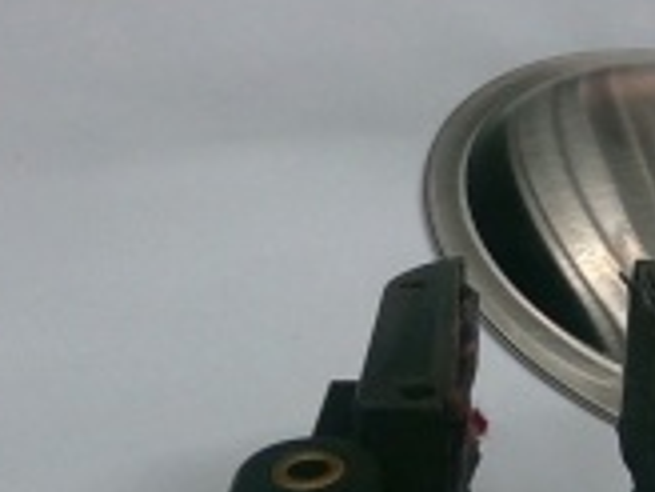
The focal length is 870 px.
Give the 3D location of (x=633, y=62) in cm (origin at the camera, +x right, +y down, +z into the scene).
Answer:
(8.5, -5.1, 23.5)

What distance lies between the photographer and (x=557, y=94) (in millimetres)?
221

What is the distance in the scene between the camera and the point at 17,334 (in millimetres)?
164

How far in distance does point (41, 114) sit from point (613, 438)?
14.9 cm

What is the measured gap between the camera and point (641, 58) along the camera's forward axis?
0.24 m

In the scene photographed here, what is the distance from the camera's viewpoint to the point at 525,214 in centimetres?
18.5

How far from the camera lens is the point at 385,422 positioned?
2.95 inches

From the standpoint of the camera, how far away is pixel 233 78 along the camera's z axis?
0.759ft

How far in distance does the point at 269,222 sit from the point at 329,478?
12.0 cm

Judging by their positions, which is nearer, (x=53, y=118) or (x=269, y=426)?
(x=269, y=426)

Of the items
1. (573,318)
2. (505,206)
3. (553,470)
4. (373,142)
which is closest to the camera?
(553,470)

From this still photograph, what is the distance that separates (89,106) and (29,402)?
9.0 centimetres

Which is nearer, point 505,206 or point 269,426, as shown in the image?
point 269,426

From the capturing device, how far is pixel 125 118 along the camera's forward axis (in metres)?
0.22

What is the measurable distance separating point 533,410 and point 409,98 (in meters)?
0.10

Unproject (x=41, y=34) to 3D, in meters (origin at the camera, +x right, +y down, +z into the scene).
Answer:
(-0.072, -0.054, 0.243)

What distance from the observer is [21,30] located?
245 mm

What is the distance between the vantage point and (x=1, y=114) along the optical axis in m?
0.22

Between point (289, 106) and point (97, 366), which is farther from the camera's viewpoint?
point (289, 106)

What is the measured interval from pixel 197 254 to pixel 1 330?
3.8 centimetres

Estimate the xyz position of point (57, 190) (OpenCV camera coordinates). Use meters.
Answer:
(-0.056, -0.011, 0.195)

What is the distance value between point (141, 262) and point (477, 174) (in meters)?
0.07

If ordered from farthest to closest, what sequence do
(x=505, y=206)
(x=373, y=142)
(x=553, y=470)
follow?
(x=373, y=142)
(x=505, y=206)
(x=553, y=470)
